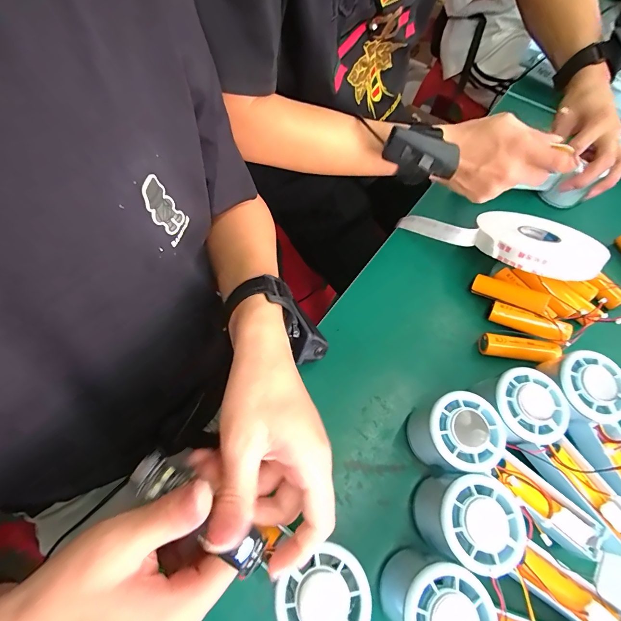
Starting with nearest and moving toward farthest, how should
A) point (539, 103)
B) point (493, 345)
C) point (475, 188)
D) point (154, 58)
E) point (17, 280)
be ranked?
point (17, 280) → point (154, 58) → point (493, 345) → point (475, 188) → point (539, 103)

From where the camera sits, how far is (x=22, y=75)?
14.6 cm

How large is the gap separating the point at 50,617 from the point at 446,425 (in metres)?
0.249

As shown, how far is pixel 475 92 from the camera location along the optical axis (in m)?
1.088

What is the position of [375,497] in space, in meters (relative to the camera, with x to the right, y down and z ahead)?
(0.055, 0.158, 0.285)

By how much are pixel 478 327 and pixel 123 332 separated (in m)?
0.336

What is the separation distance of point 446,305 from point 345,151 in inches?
7.99

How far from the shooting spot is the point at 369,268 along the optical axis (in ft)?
1.360

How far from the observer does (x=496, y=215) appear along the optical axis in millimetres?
390

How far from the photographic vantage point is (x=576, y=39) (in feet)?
1.386

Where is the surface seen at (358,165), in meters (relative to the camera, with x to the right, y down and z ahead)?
(0.052, -0.156, 0.364)

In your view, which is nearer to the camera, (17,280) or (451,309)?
(17,280)

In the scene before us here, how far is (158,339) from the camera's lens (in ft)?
0.878

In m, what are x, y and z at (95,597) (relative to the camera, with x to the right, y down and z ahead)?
(-0.104, 0.138, 0.162)

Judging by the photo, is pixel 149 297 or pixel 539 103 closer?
pixel 149 297

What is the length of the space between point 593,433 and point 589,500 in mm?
51

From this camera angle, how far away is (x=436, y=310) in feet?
1.262

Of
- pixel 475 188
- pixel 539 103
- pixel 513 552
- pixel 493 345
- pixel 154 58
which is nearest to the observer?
pixel 154 58

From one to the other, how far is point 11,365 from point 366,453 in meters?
0.259

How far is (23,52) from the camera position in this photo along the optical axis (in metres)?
0.145

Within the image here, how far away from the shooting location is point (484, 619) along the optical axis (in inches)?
8.04

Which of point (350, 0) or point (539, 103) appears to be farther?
point (539, 103)

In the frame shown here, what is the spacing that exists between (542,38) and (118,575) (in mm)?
715
